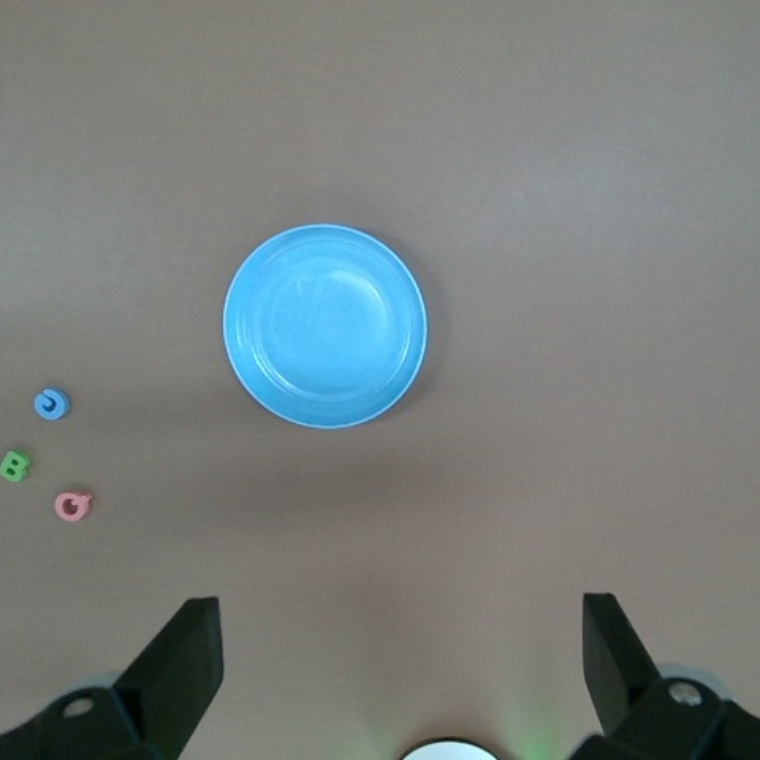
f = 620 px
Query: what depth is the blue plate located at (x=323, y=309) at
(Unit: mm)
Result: Roughly 610 millimetres
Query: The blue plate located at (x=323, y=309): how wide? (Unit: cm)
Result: Roughly 19.8 centimetres
